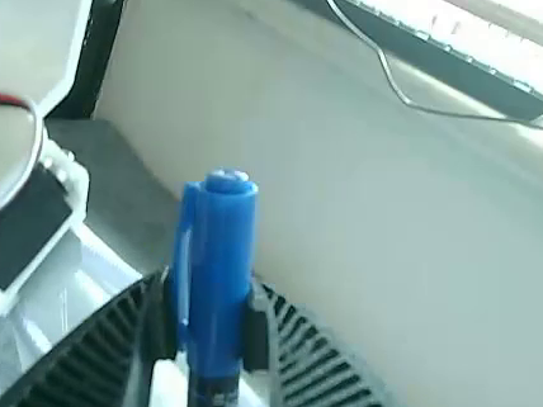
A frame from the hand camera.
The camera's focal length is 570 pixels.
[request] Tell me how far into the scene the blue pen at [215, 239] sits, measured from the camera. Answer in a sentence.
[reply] The camera is separated from the blue pen at [215, 239] by 0.111 m.
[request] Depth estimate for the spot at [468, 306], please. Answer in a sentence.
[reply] The distance from the camera to the spot at [468, 306] is 0.478 m.
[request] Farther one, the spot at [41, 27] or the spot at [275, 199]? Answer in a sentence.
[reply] Depth comparison of the spot at [41, 27] and the spot at [275, 199]: the farther is the spot at [275, 199].
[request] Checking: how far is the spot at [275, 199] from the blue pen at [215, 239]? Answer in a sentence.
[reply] As the crow flies, the spot at [275, 199] to the blue pen at [215, 239] is 0.477 m.
